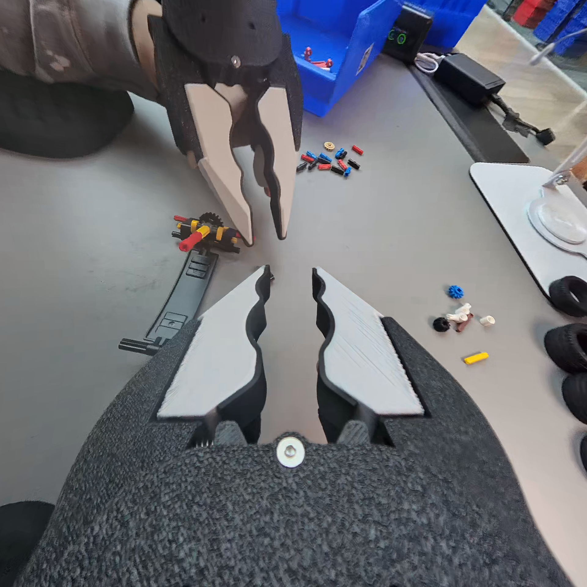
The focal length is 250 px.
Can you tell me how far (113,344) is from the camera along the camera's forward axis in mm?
169

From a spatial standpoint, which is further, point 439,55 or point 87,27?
point 439,55

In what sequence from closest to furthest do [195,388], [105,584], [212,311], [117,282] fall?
[105,584] → [195,388] → [212,311] → [117,282]

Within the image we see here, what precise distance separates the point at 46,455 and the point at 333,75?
16.06 inches

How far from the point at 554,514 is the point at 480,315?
14.8 cm

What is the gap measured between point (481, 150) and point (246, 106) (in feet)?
1.232

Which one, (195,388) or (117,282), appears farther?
(117,282)

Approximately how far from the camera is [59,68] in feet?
0.700

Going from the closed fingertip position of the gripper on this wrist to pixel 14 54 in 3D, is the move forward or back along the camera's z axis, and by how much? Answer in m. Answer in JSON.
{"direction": "forward", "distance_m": 0.054}

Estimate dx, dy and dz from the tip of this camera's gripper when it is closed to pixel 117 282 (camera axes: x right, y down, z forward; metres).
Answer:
(-0.133, 0.006, 0.034)

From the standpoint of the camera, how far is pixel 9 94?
222 millimetres

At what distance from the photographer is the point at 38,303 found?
171mm

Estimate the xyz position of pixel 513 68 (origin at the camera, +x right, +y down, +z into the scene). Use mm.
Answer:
(2289, -2340, 2559)

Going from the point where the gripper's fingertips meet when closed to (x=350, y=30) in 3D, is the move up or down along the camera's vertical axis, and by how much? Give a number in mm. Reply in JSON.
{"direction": "up", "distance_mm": 455}

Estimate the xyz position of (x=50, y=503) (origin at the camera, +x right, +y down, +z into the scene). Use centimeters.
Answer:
(-12.7, 11.0, 12.9)

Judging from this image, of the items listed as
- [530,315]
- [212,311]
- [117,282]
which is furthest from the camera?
[530,315]

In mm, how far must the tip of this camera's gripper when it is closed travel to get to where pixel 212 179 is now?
83

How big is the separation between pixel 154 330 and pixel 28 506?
101 mm

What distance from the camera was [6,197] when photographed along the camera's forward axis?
20.0 centimetres

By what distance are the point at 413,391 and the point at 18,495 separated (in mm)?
204

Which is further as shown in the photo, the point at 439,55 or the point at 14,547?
the point at 439,55

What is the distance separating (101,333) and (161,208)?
4.64 inches

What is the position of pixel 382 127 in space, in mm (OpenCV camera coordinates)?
(124, -233, 346)

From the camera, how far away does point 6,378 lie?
150 mm

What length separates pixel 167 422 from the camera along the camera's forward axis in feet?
0.200

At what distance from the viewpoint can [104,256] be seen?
194mm

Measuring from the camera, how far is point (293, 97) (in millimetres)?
177
